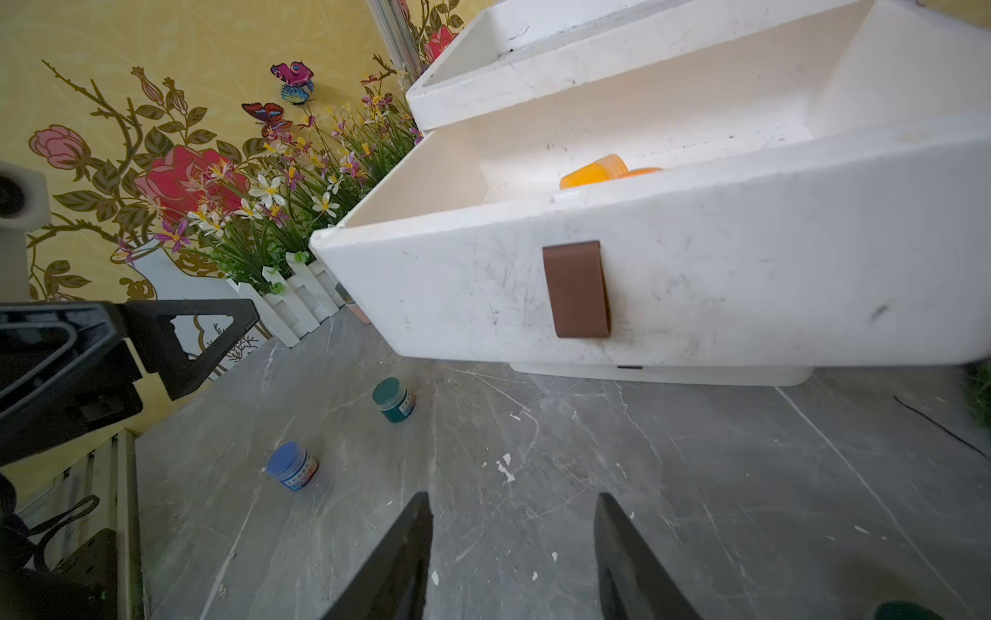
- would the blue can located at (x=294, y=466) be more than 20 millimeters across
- yep
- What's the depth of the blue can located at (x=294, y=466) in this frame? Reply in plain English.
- The blue can located at (x=294, y=466) has a depth from the camera of 331 millimeters.
